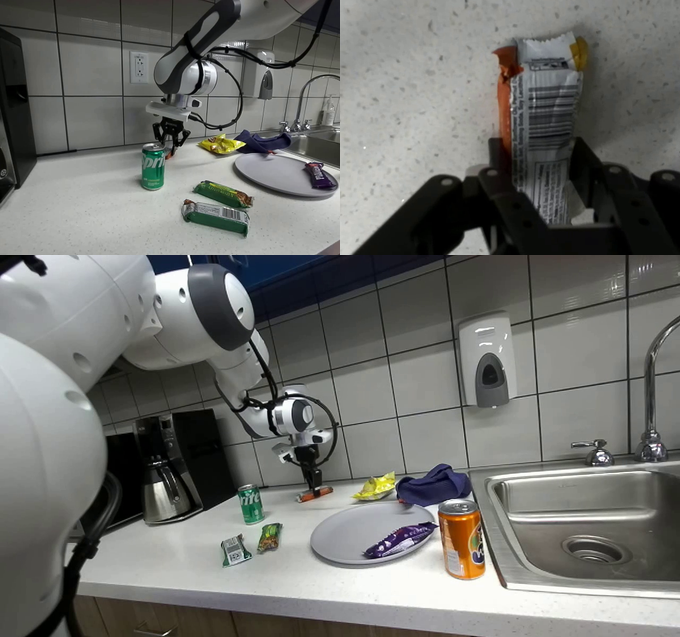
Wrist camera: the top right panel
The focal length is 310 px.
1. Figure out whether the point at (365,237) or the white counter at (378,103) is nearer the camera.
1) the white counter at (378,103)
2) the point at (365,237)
1)
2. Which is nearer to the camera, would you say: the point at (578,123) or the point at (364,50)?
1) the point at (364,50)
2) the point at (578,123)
1)
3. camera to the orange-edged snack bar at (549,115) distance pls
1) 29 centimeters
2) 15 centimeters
2)
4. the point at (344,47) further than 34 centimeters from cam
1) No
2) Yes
1)
